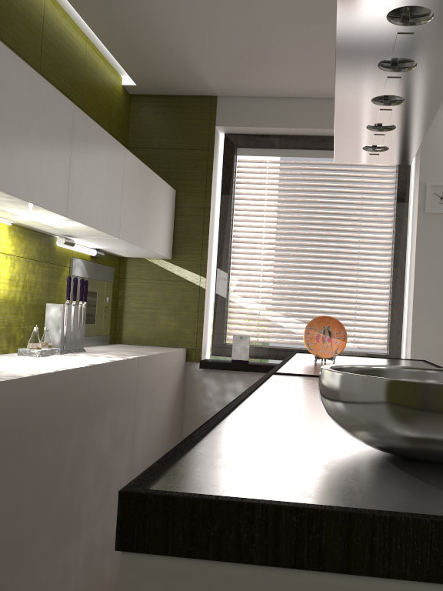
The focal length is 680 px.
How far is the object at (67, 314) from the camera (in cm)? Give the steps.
Edge pixels: (68, 276), (66, 352)
True span ~ 34.3 cm
Span in the image = sqrt((68 - 66)**2 + (352 - 276)**2) = 76 px
Depth = focal length * true span / span in the image = 680 * 34.3 / 76 = 306.9 cm
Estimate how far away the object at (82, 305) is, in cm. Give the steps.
Edge pixels: (83, 279), (80, 326)
True span ~ 22.8 cm
Span in the image = sqrt((83 - 80)**2 + (326 - 279)**2) = 47 px
Depth = focal length * true span / span in the image = 680 * 22.8 / 47 = 329.9 cm
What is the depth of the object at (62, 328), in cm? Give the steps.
Edge pixels: (66, 302), (66, 353)
True span ~ 23.5 cm
Span in the image = 353 - 302 = 51 px
Depth = focal length * true span / span in the image = 680 * 23.5 / 51 = 313.3 cm
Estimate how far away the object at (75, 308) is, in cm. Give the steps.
Edge pixels: (74, 276), (74, 332)
True span ~ 25.5 cm
Span in the image = 332 - 276 = 56 px
Depth = focal length * true span / span in the image = 680 * 25.5 / 56 = 309.6 cm
